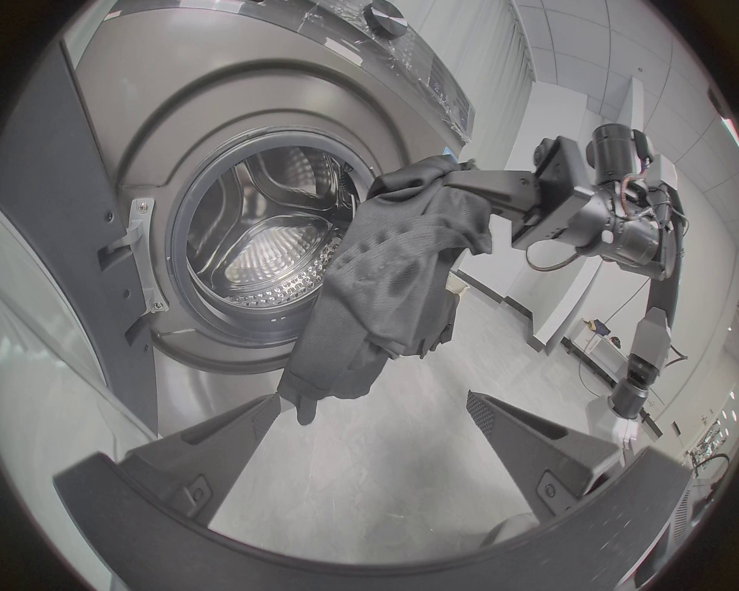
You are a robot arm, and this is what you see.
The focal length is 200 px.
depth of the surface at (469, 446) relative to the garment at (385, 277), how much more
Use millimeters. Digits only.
434

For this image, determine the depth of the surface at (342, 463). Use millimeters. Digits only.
425

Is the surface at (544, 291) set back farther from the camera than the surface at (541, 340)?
Yes.

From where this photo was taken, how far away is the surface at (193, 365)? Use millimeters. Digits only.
226

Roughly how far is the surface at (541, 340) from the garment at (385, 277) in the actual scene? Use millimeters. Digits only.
2007

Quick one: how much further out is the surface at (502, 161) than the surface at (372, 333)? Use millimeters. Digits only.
1550

